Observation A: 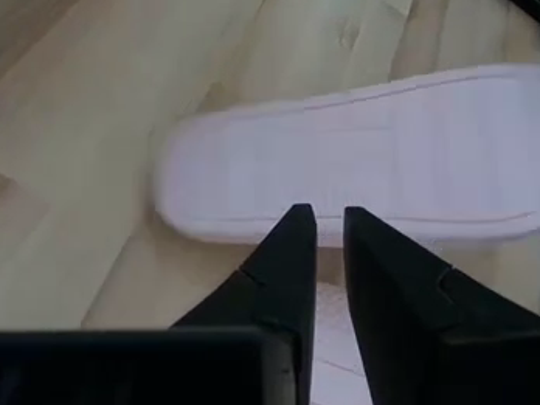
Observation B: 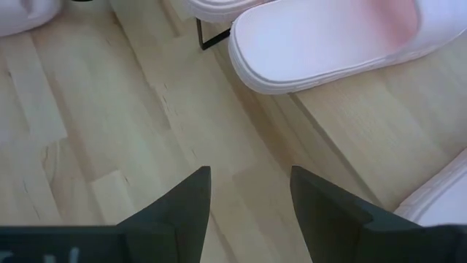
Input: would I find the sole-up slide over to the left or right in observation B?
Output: Right.
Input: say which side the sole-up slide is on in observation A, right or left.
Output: Right.
